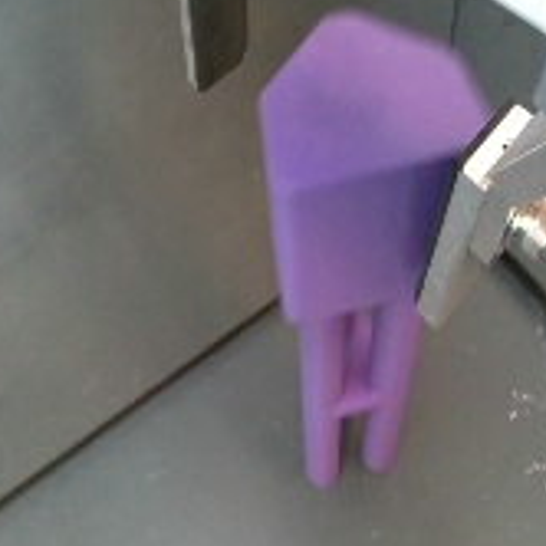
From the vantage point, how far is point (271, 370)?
265mm

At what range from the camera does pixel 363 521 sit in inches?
8.90

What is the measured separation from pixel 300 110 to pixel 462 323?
0.585 feet

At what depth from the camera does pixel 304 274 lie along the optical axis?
0.131 m

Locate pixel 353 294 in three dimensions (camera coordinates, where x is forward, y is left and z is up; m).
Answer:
(0.139, -0.022, -0.004)

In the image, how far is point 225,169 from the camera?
0.262 meters

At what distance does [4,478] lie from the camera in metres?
0.234

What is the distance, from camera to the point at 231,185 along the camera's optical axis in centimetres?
26.4

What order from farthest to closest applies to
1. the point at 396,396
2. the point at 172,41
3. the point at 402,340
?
the point at 172,41 → the point at 396,396 → the point at 402,340

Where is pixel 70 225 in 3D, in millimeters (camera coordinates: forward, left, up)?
(238, 93, 16)

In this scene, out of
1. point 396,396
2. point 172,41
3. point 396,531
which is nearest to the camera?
point 396,396

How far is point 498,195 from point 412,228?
0.086 ft

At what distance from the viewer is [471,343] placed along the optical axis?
0.264 meters

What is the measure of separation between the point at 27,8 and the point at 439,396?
23.3cm

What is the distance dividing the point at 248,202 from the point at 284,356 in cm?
6.3

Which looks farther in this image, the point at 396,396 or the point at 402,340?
the point at 396,396

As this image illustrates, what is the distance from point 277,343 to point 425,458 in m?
0.085

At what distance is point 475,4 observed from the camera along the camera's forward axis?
11.85 inches

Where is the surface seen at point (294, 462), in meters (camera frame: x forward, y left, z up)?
(0.241, -0.010, -0.066)

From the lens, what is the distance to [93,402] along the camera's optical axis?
0.246 metres

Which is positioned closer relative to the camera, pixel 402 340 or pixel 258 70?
pixel 402 340

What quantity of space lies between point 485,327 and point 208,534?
0.522 ft

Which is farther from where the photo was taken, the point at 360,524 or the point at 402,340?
the point at 360,524
